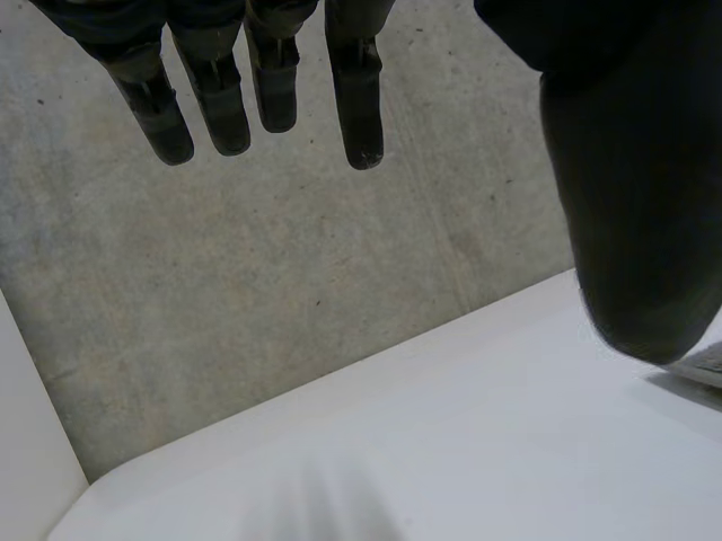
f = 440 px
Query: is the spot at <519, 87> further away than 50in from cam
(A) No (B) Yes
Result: (A)
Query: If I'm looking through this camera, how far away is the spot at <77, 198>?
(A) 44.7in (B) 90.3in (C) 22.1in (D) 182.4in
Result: (C)
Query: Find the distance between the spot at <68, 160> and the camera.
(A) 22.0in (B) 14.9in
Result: (A)
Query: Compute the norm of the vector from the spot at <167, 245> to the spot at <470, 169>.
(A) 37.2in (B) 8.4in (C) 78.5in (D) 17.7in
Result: (D)
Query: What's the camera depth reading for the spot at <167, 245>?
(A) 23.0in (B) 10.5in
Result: (A)
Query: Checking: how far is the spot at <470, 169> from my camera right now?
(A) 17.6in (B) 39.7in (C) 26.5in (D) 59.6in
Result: (C)
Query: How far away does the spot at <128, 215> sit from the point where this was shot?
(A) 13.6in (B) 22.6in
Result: (B)
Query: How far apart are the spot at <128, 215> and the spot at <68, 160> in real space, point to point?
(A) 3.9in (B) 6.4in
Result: (A)
